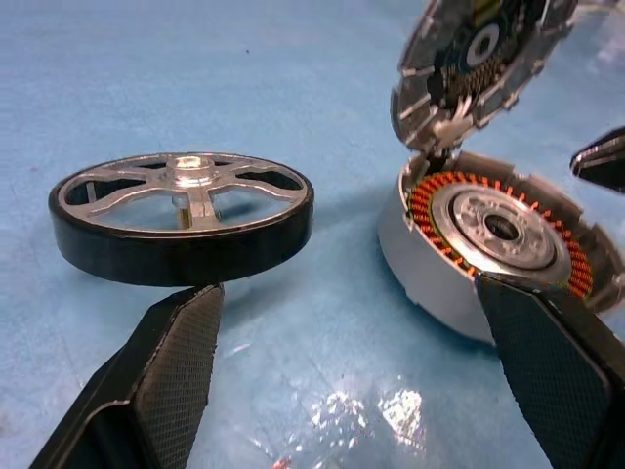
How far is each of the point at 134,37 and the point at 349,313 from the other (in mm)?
220

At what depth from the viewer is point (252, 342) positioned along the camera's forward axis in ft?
0.394

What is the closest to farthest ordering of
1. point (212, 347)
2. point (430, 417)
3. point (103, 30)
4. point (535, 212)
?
point (212, 347) → point (430, 417) → point (535, 212) → point (103, 30)

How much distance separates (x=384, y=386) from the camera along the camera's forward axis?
0.123 m

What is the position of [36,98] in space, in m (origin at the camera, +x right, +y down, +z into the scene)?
(-0.128, -0.065, 0.173)

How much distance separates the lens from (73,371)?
102mm

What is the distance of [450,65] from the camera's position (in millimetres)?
137

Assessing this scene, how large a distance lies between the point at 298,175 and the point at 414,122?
5.1 centimetres

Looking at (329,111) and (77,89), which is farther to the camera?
(329,111)

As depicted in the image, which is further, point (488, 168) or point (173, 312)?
point (488, 168)

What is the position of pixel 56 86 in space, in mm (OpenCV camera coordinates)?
(-125, -75, 182)

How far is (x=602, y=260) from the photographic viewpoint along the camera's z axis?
149 mm

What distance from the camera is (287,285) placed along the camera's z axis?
139 mm

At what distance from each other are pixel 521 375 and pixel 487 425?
53 mm

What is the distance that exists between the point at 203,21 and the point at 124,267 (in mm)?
247

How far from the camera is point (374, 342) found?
0.437ft

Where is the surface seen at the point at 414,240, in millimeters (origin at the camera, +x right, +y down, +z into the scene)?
(35, 1, 133)

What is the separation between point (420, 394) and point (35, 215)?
146 mm

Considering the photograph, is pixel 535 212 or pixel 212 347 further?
pixel 535 212

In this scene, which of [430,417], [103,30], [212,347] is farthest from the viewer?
[103,30]

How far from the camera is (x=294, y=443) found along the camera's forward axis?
10.5 cm

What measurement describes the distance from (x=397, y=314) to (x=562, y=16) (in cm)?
13.3

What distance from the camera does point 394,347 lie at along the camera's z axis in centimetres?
13.4
